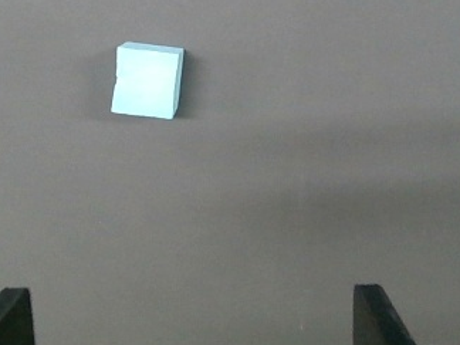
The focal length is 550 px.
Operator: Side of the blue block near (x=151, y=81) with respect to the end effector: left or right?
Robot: From what I can see, left.
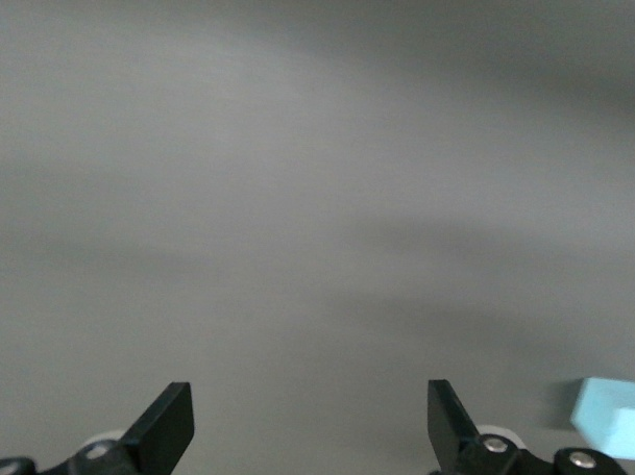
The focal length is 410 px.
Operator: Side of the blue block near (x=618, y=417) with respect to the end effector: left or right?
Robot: From what I can see, right.
